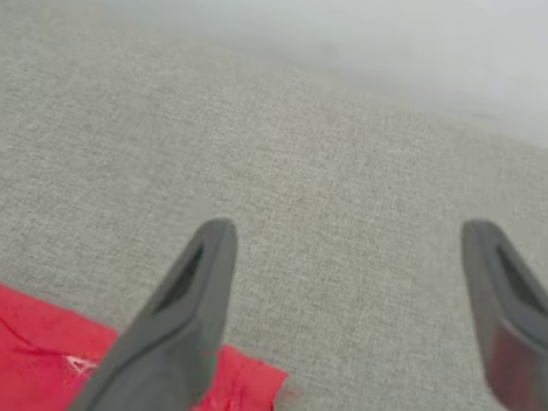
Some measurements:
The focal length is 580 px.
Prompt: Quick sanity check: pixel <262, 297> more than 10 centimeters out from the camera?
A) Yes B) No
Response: A)

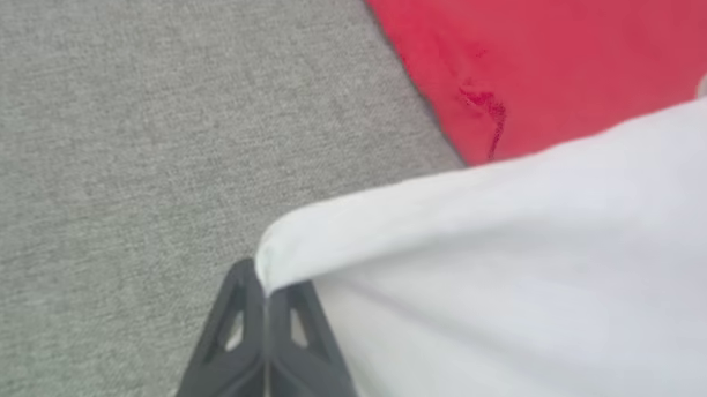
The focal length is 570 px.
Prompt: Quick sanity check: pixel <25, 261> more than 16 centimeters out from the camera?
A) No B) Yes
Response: A)

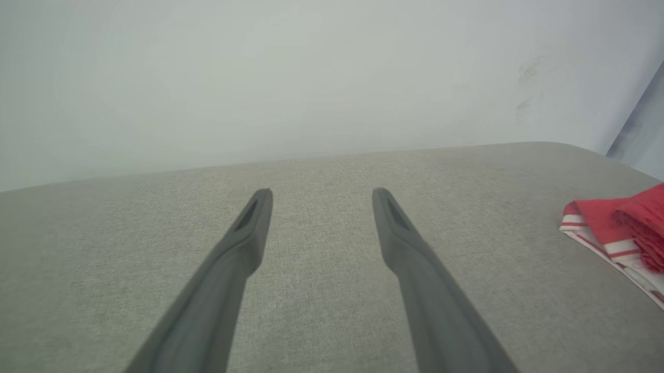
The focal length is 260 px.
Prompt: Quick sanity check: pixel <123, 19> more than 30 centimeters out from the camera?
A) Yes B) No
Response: A)

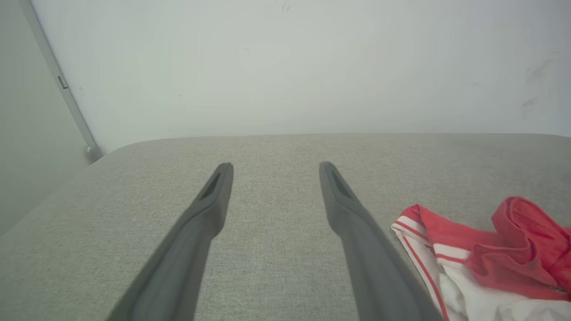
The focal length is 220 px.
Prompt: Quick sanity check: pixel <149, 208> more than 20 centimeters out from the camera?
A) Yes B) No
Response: A)

